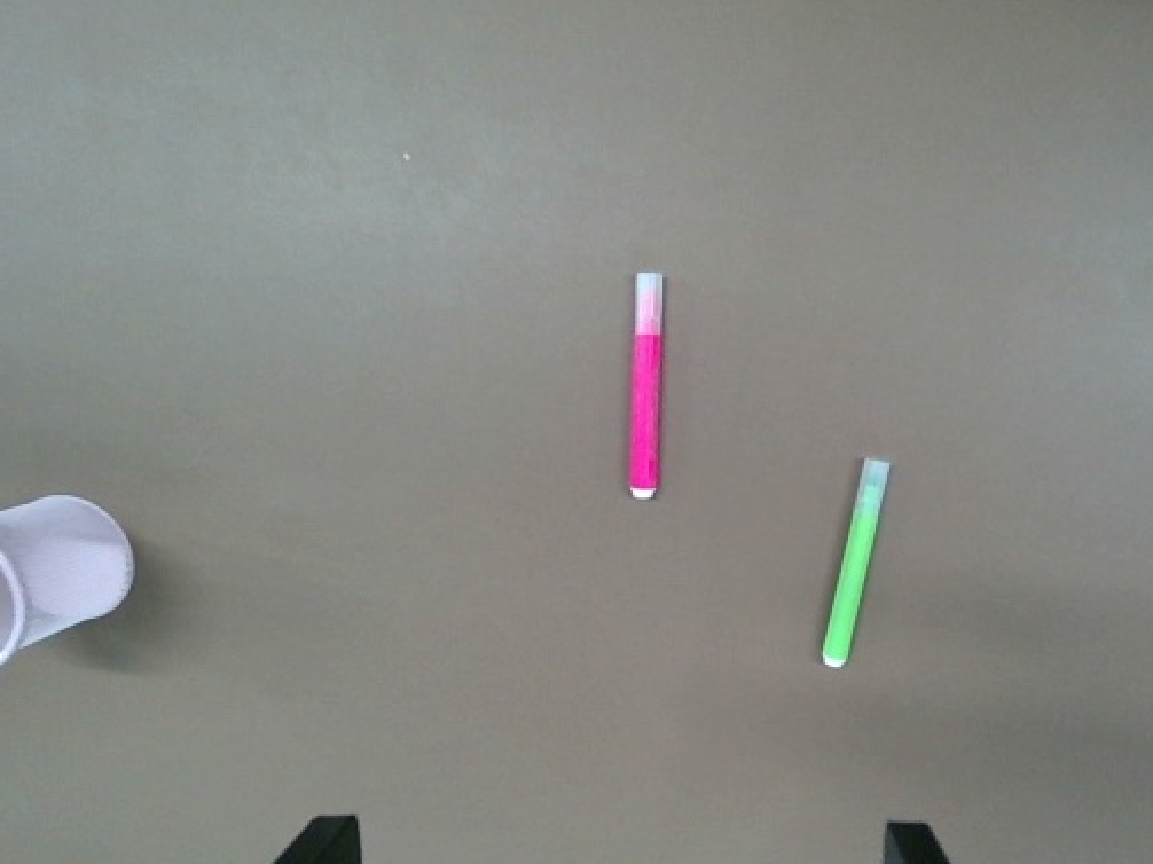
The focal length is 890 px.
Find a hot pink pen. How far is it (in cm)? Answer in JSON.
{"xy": [647, 283], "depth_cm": 51.5}
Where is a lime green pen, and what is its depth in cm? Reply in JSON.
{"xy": [876, 470], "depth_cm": 53.4}
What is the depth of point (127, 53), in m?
0.508
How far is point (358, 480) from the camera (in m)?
0.552
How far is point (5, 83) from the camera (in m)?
0.514
